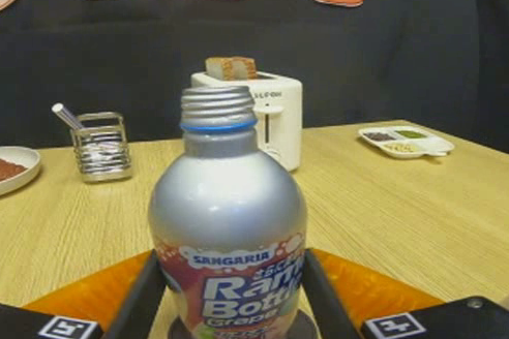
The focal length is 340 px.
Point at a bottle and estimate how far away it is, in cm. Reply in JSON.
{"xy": [226, 201], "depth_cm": 10.7}
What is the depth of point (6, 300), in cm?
19.7
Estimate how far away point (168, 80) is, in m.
0.667
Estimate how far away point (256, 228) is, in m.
0.106
